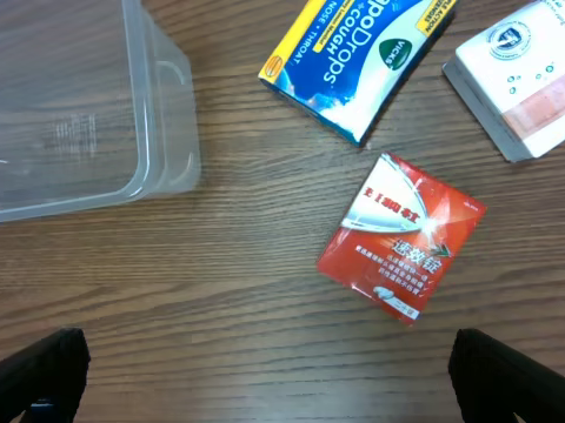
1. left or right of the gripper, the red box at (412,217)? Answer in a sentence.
Pretty sure it's right.
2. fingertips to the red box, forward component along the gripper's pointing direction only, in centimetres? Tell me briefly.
13.9 centimetres.
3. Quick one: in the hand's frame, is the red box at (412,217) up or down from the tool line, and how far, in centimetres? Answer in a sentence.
Shift 3.0 centimetres down.
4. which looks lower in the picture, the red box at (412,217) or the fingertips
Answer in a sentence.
The fingertips are lower in the picture.
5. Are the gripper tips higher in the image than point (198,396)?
Yes.
